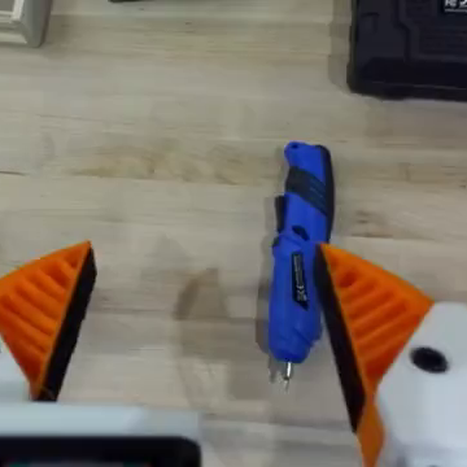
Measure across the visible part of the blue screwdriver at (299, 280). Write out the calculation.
Real size ≈ 20.1 cm
Edges: (295, 364), (308, 144)
Size in the image = √((308 - 295)² + (364 - 144)²) = 220 px
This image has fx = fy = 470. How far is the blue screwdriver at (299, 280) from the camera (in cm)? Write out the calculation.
Depth = focal length × real size / size in the image = 470 × 20.1 / 220 = 42.9 cm
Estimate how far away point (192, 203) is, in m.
0.479
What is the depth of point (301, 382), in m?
0.443
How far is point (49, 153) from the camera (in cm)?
49.7
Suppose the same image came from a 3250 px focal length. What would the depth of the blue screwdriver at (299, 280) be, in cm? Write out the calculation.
Depth = focal length × real size / size in the image = 3250 × 20.1 / 220 = 296.9 cm
